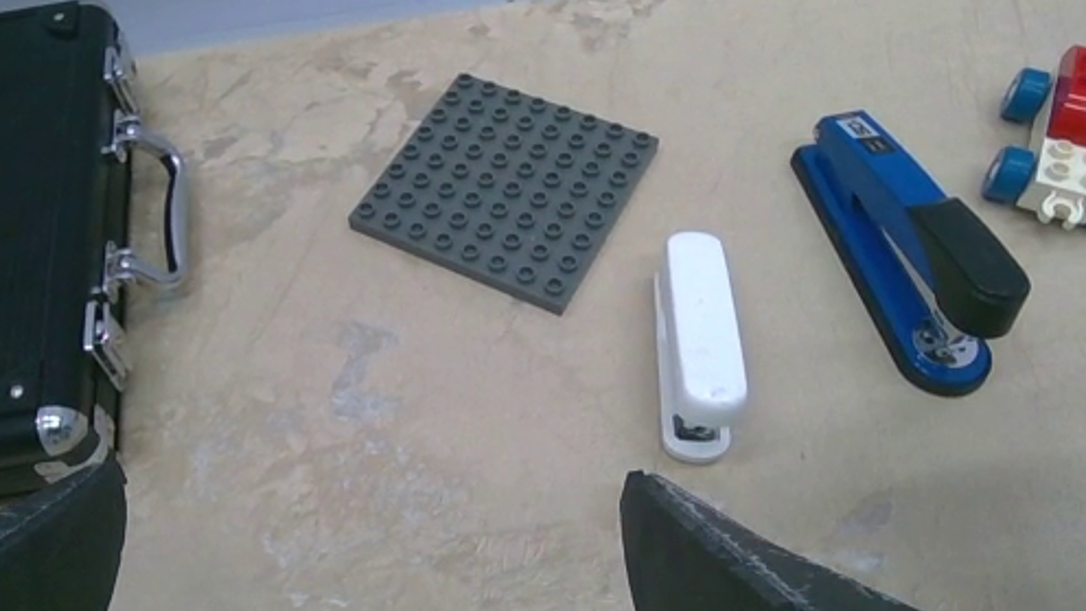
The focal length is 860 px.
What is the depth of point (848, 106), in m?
0.488
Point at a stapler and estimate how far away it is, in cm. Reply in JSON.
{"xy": [942, 290], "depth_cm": 36.8}
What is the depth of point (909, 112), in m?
0.481
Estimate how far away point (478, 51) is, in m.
0.538
